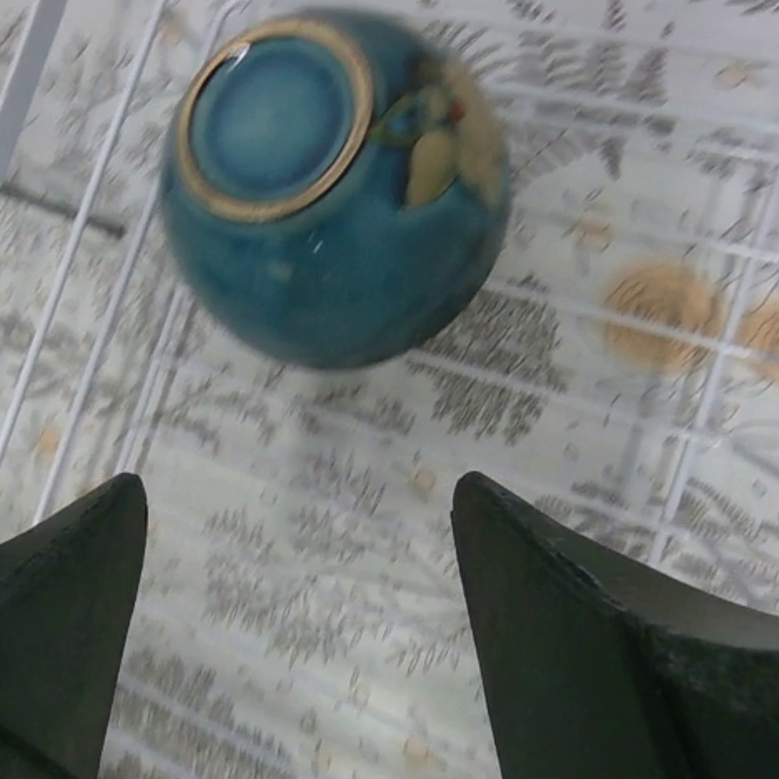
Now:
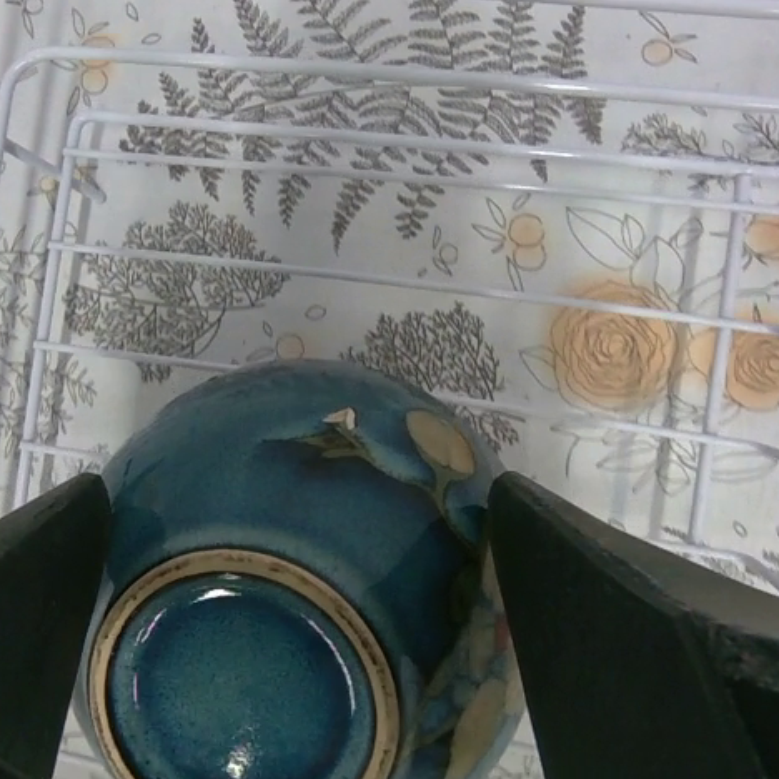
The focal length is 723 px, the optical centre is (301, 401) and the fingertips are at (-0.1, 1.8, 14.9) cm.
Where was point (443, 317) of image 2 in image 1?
[516, 283]
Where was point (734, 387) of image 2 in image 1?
[769, 364]
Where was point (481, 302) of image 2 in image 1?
[550, 273]
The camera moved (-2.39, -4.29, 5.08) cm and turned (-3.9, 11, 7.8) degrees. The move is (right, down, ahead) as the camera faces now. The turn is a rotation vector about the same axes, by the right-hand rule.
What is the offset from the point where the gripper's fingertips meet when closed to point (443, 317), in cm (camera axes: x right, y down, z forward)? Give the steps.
In image 1: (516, 283)
Lens distortion: small
Without the rotation = (516, 283) rotated by (3.9, -11, -7.8) degrees = (353, 219)
Parallax in y = 219 - 317 = -98 px
Pixels from centre = 219 - 401 = -182 px
Depth = (focal length * move down - pixels from centre * move ahead) / parallax = (723 * (-4.29) - (-182) * 5.08) / (-98) = (-3101.67 - (-924.56)) / (-98) = -2177.11 / (-98) = 22.2 cm
Right of the camera = (x - centre x) * depth / focal length = (443 - 301) * 22.2 / 723 = 4.4 cm
Down from the camera = (y - centre y) * depth / focal length = (317 - 401) * 22.2 / 723 = -2.6 cm
Offset = (right, down, depth) - fingertips = (4.4, -2.6, 22.2) - (-0.1, 1.8, 14.9) = (4.5, -4.4, 7.3) cm
Would the fingertips close on that exact spot? no
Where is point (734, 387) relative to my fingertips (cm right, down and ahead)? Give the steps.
In image 1: (769, 364)
Lens distortion: small
Without the rotation = (769, 364) rotated by (3.9, -11, -7.8) degrees = (584, 271)
Parallax in x = 584 - 734 = -150 px
Pixels from centre = 584 - 301 = 283 px
Depth = (focal length * move right - pixels from centre * move ahead) / parallax = (723 * (-2.39) - 283 * 5.08) / (-150) = (-1727.97 - 1437.64) / (-150) = -3165.61 / (-150) = 21.1 cm
Right of the camera: about 12.8 cm
Down from the camera: about -0.4 cm
Offset = (right, down, depth) - fingertips = (12.8, -0.4, 21.1) - (-0.1, 1.8, 14.9) = (12.9, -2.2, 6.2) cm
Would the fingertips close on that exact spot? no
